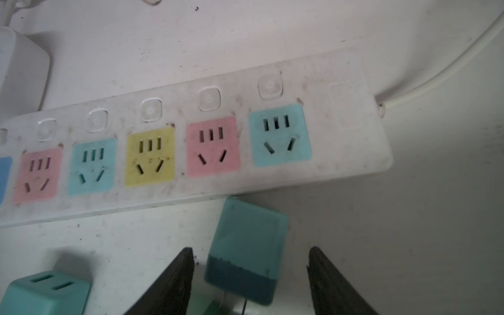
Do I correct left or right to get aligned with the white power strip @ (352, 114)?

right

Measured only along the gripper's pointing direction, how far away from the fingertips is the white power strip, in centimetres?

approximately 4.2 cm

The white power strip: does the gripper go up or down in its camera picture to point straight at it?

up

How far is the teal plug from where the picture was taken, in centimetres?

approximately 10.1 cm

